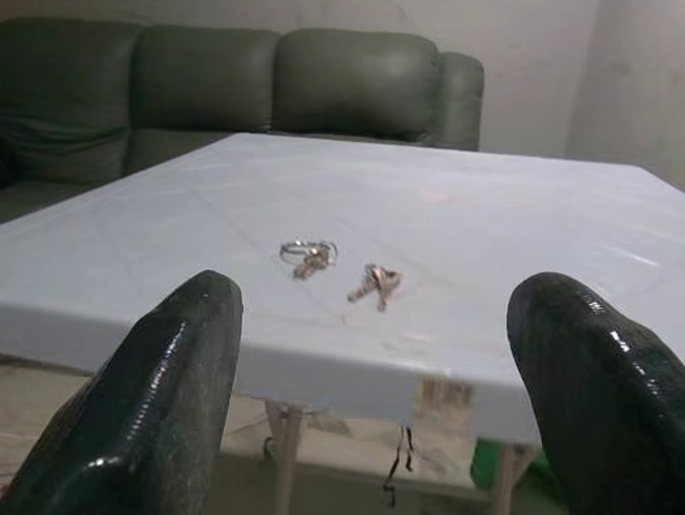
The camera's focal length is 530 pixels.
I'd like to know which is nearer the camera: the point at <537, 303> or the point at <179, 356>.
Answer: point at <179, 356>
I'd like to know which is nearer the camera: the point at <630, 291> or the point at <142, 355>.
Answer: point at <142, 355>
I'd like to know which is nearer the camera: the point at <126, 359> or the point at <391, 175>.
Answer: point at <126, 359>
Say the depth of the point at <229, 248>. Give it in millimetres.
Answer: 423
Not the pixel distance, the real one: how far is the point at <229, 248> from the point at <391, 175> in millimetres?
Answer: 339
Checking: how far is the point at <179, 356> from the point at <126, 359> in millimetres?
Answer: 6
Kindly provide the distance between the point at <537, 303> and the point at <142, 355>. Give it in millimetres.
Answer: 65
